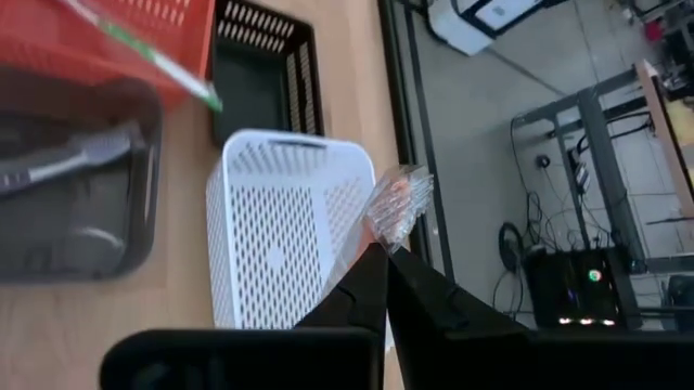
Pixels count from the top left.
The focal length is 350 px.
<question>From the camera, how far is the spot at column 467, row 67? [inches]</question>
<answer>96.1 inches.</answer>
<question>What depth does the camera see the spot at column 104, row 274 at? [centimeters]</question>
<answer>25.1 centimeters.</answer>
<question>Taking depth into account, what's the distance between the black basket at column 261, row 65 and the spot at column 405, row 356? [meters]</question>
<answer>0.384 meters.</answer>
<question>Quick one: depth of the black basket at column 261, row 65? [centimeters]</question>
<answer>39.8 centimeters.</answer>
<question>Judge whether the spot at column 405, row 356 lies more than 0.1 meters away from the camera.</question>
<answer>No.</answer>
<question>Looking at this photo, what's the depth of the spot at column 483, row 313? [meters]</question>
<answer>0.062 meters.</answer>
